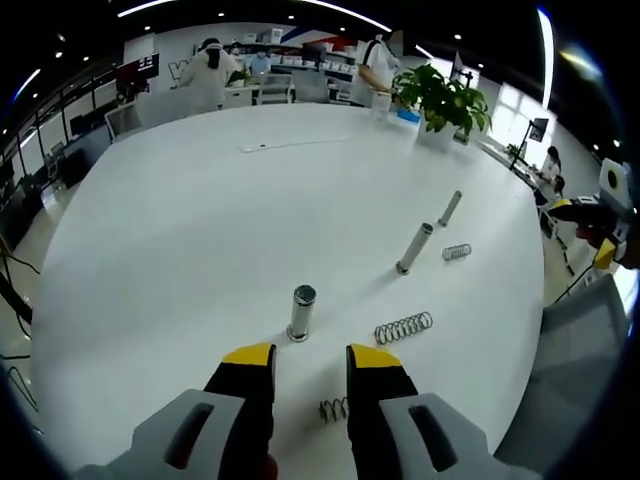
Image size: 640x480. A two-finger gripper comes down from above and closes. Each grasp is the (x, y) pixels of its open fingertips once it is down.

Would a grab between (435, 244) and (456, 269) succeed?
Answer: Yes

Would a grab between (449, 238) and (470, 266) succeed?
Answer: Yes

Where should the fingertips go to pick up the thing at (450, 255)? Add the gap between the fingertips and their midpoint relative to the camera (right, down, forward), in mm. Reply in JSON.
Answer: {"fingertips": [[435, 255], [473, 251]], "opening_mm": 83, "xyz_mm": [185, 5, 233]}

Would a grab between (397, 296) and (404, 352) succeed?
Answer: Yes

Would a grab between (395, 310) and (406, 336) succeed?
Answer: Yes

